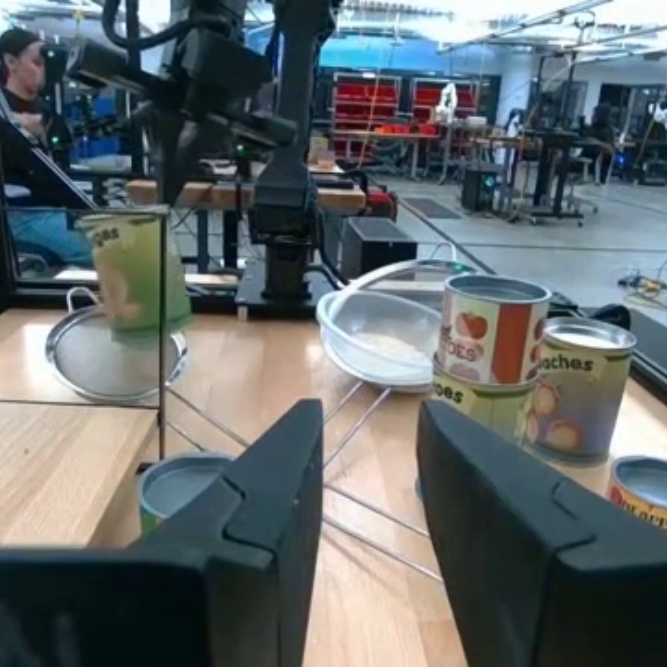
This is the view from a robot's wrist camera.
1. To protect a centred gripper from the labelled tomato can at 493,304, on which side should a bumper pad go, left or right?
right
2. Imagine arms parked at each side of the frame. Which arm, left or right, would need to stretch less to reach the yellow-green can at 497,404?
right
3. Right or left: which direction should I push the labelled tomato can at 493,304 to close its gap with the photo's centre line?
left
